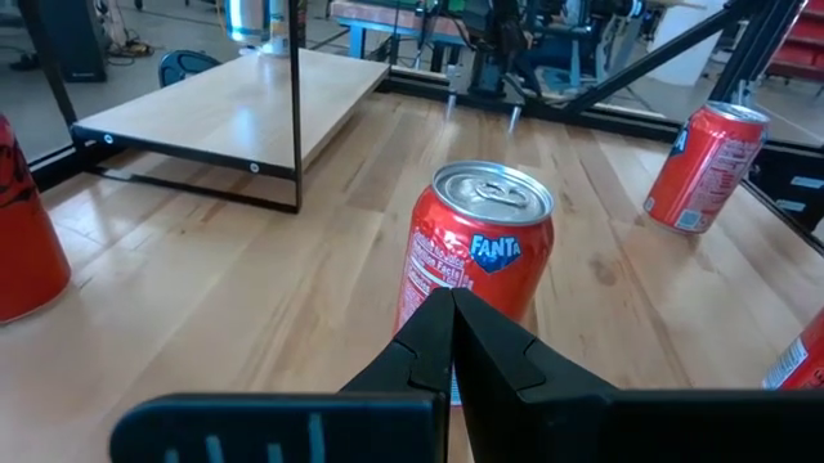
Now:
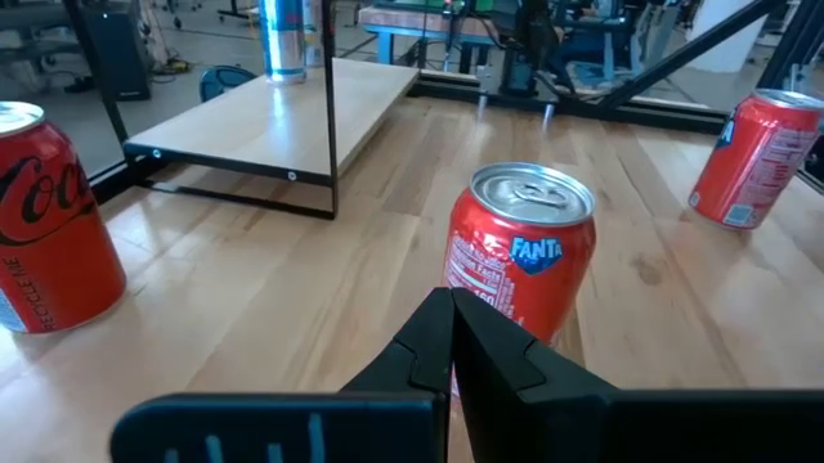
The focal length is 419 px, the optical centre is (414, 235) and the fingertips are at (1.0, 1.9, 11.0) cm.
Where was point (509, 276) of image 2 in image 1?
[468, 273]
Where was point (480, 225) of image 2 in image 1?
[441, 222]
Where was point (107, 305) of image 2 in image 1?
[49, 297]
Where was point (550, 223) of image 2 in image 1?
[510, 221]
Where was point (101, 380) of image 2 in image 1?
[38, 377]
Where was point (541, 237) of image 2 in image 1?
[500, 235]
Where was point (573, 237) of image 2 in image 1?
[532, 236]
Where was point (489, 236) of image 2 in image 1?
[450, 233]
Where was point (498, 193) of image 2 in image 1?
[461, 191]
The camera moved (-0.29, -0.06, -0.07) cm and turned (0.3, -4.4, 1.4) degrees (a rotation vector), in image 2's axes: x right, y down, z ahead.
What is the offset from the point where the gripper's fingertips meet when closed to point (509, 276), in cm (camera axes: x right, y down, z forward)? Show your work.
In image 1: (468, 273)
Lens distortion: small
Corrected for the turn = (468, 273) rotated by (-0.3, 4.4, -1.4) degrees = (502, 274)
Parallax in x = 502 - 509 = -7 px, too small to triangulate
Depth ~ 16.9 cm
Right of the camera = (x - centre x) * depth / focal length = (509 - 414) * 16.9 / 419 = 3.8 cm
Down from the camera = (y - centre y) * depth / focal length = (276 - 235) * 16.9 / 419 = 1.7 cm
Offset = (right, down, depth) - fingertips = (3.8, 1.7, 16.9) - (1.0, 1.9, 11.0) = (2.8, -0.2, 5.9) cm
If I closed now, would that point be between the fingertips? no
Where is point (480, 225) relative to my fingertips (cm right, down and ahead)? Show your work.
In image 1: (441, 222)
Lens distortion: small
Corrected for the turn = (441, 222) rotated by (-0.3, 4.4, -1.4) degrees = (473, 223)
Parallax in x = 473 - 480 = -7 px, too small to triangulate
Depth ~ 16.9 cm
Right of the camera = (x - centre x) * depth / focal length = (480 - 414) * 16.9 / 419 = 2.7 cm
Down from the camera = (y - centre y) * depth / focal length = (225 - 235) * 16.9 / 419 = -0.4 cm
Offset = (right, down, depth) - fingertips = (2.7, -0.4, 16.9) - (1.0, 1.9, 11.0) = (1.7, -2.3, 5.9) cm
If I closed now, would that point be between the fingertips? no
